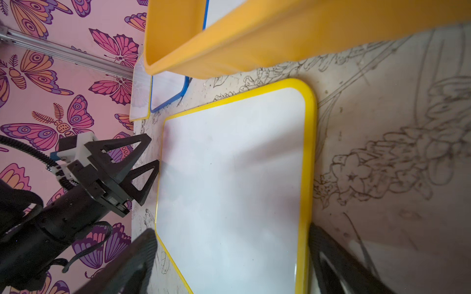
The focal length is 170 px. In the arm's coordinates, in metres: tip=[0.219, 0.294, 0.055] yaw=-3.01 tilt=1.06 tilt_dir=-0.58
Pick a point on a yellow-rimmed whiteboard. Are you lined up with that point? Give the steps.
Yellow-rimmed whiteboard: pixel (236, 175)
Going straight down, the gripper lands at: (278, 225)
Gap right in the picture ≈ -0.044 m
Gap up in the picture ≈ 0.032 m
Picture right, in the arm's axes = (cos(yaw), sin(yaw)) = (cos(-3.01), sin(-3.01)) = (-0.991, -0.131)
Picture up, in the arm's axes = (-sin(yaw), cos(yaw)) = (0.131, -0.991)
Move = gap right × picture right + gap up × picture up = -0.044 × (-0.991, -0.131) + 0.032 × (0.131, -0.991) = (0.048, -0.026) m
Goal = tip + move = (0.219, 0.294) + (0.048, -0.026) = (0.267, 0.268) m
Length of the move = √(0.048² + (-0.026)²) = 0.055 m
Lined up (within 0.02 m)? 0.055 ≥ 0.02, so no
